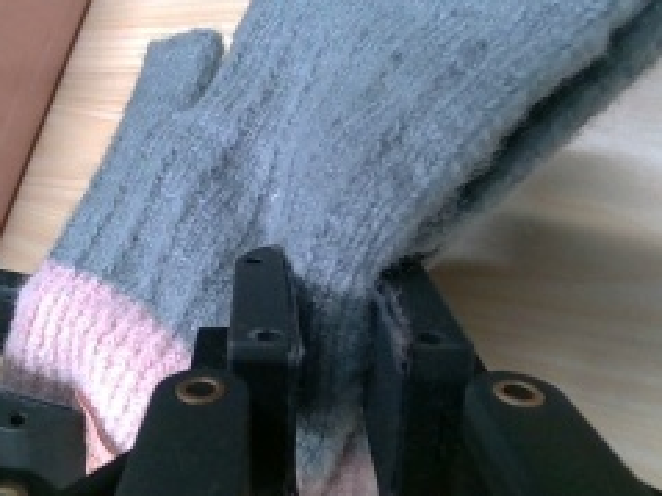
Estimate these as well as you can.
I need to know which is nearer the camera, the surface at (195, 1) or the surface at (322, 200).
The surface at (322, 200)
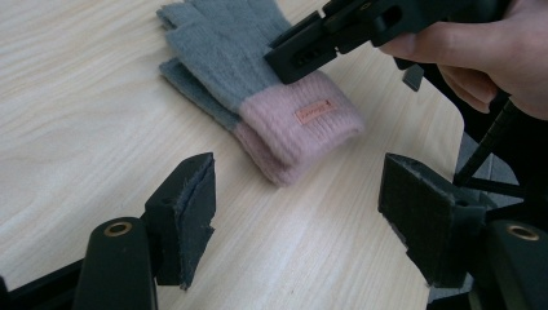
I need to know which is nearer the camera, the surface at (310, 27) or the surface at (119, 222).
The surface at (119, 222)
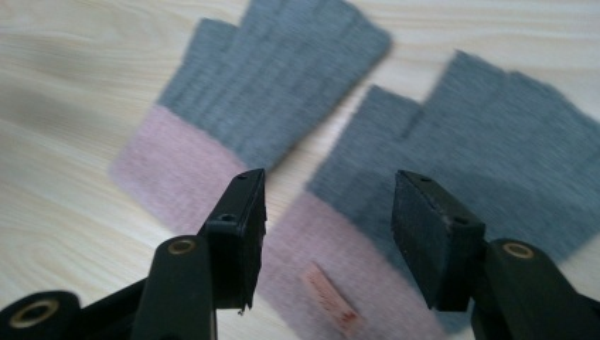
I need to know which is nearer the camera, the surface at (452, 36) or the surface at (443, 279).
The surface at (443, 279)
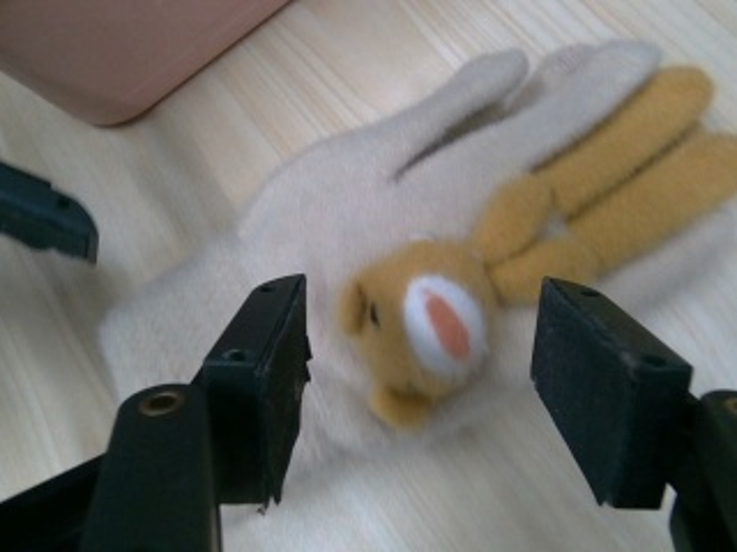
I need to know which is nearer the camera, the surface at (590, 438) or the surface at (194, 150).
The surface at (590, 438)
